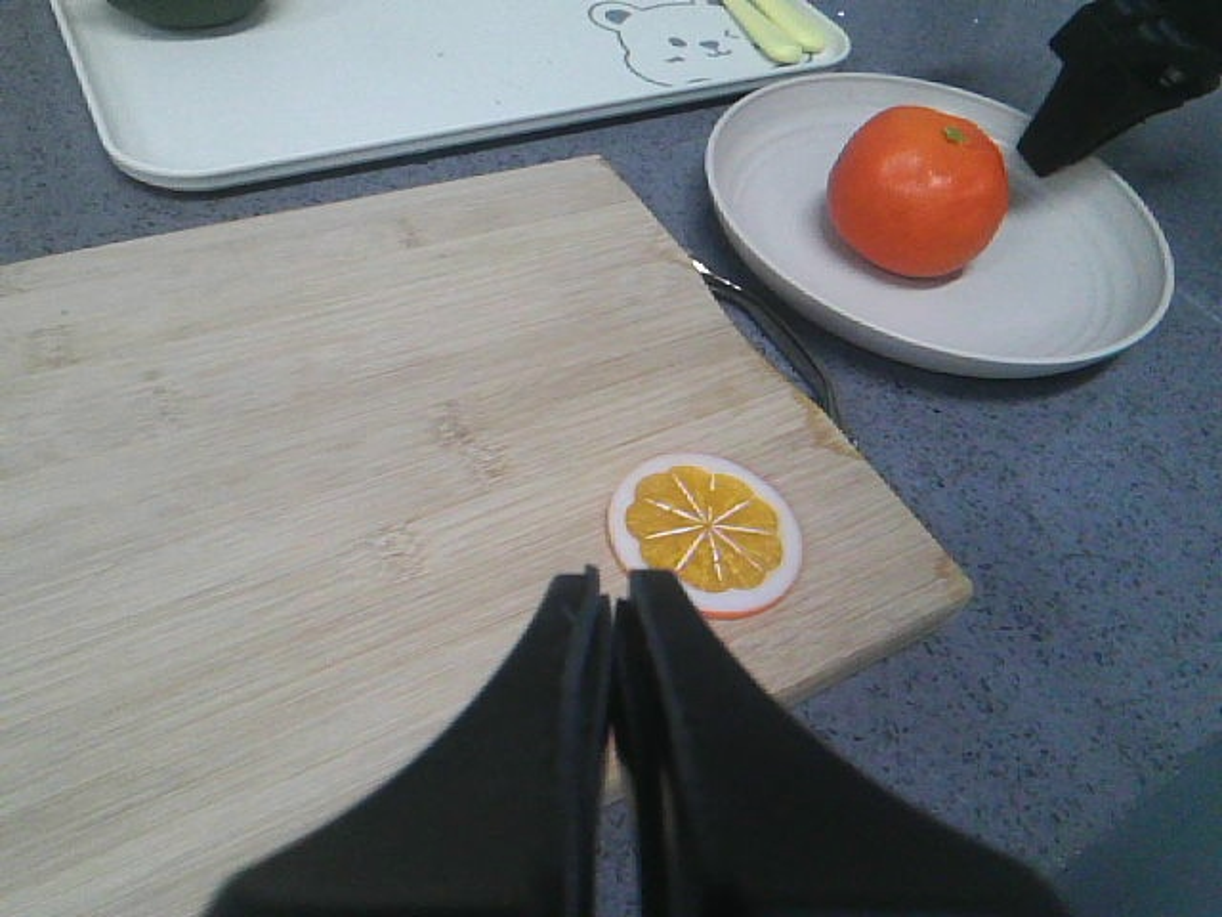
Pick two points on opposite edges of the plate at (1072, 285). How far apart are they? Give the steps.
Physical size: about 19.2 cm
Edges: (706, 150), (1168, 304)
Apparent size = sqrt((1168 - 706)^2 + (304 - 150)^2) = 487 px
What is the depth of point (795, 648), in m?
0.26
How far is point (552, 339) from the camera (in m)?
0.33
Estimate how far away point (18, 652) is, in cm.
23.1
